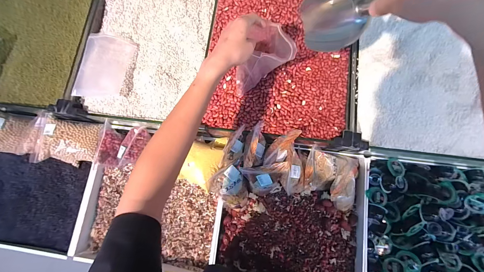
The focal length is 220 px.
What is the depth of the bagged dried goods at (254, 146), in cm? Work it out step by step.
Edge pixels: (259, 121), (254, 167)
Physical size ~ 11.8 cm
Apparent size = sqrt((259 - 254)**2 + (167 - 121)**2) = 46 px
Depth = focal length * physical size / apparent size = 220 * 11.8 / 46 = 56.4 cm
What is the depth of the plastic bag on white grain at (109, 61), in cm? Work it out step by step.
Edge pixels: (114, 35), (96, 97)
Physical size ~ 19.5 cm
Apparent size = sqrt((114 - 96)**2 + (97 - 35)**2) = 65 px
Depth = focal length * physical size / apparent size = 220 * 19.5 / 65 = 66.0 cm
